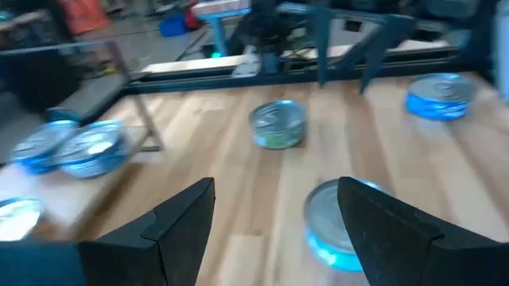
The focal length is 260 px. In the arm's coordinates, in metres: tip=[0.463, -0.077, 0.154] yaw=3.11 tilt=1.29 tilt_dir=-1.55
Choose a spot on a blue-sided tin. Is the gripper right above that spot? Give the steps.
Blue-sided tin: pixel (334, 230)
Going straight down, the gripper lands: below the image
Offset right in the image ≈ 0.040 m
Offset up in the image ≈ 0.064 m
Image right, in the arm's axes = (cos(yaw), sin(yaw)) = (cos(3.11), sin(3.11)) = (-1.000, 0.032)
Image up, in the arm's axes = (-sin(yaw), cos(yaw)) = (-0.032, -1.000)
Move = offset right × image right + offset up × image up = 0.040 × (-1.000, 0.032) + 0.064 × (-0.032, -1.000) = (-0.042, -0.063) m
Target = tip + move = (0.463, -0.077) + (-0.042, -0.063) = (0.421, -0.140) m
Length of the move = √((-0.042)² + (-0.063)²) = 0.076 m
Lined up (within 0.02 m)? 0.076 ≥ 0.02, so no
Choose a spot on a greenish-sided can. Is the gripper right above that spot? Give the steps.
Greenish-sided can: pixel (277, 125)
Going straight down, the gripper lands: below the image
Offset right in the image ≈ 0.000 m
Offset up in the image ≈ 0.240 m
Image right, in the arm's axes = (cos(yaw), sin(yaw)) = (cos(3.11), sin(3.11)) = (-1.000, 0.032)
Image up, in the arm's axes = (-sin(yaw), cos(yaw)) = (-0.032, -1.000)
Move = offset right × image right + offset up × image up = 0.000 × (-1.000, 0.032) + 0.240 × (-0.032, -1.000) = (-0.008, -0.240) m
Target = tip + move = (0.463, -0.077) + (-0.008, -0.240) = (0.455, -0.317) m
Length of the move = √((-0.008)² + (-0.240)²) = 0.240 m
Lined up (within 0.02 m)? 0.240 ≥ 0.02, so no
